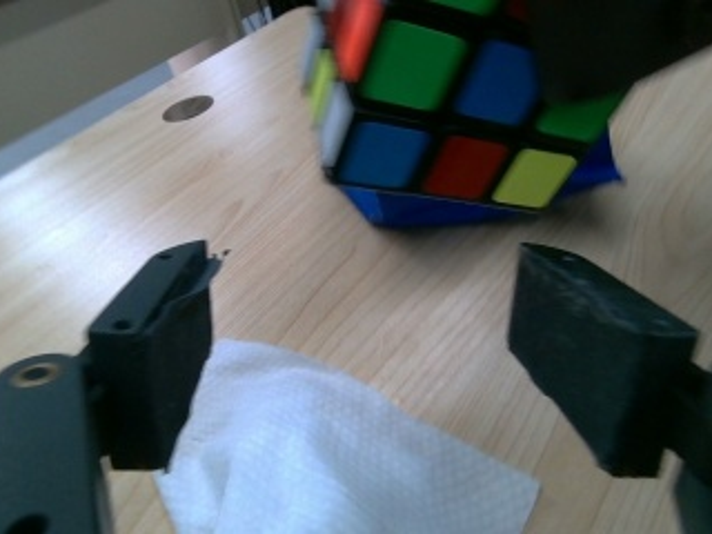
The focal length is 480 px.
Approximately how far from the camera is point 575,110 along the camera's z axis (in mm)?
101

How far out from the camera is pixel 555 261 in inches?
3.77

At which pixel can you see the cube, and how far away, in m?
(443, 110), 0.096 m

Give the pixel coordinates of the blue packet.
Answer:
(466, 205)

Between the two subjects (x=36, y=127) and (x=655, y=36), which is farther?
(x=36, y=127)

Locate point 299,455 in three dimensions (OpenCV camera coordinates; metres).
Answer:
(-0.021, 0.069, 0.175)

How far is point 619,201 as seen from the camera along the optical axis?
0.814 feet

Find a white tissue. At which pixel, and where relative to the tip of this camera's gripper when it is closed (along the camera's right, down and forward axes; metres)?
(332, 457), offset (-0.008, 0.061, 0.060)

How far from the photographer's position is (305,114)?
0.38 meters

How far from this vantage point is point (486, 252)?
0.24 metres

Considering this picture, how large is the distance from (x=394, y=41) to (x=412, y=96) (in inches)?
0.43

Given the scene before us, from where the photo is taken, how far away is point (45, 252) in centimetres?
29.9

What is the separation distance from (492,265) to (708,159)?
0.431 ft

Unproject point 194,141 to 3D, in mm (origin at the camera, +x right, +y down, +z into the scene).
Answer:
(-130, -101, 379)

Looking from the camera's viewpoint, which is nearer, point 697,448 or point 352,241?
point 697,448

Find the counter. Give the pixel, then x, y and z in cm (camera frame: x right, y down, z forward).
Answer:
(43,268), at (-19.8, 0.1, 28.7)

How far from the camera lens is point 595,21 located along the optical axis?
8.6 centimetres

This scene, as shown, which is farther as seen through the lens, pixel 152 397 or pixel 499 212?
pixel 499 212

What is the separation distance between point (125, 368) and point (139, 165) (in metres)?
0.34

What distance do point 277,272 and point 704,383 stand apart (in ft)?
0.66

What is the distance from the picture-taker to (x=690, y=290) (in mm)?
204
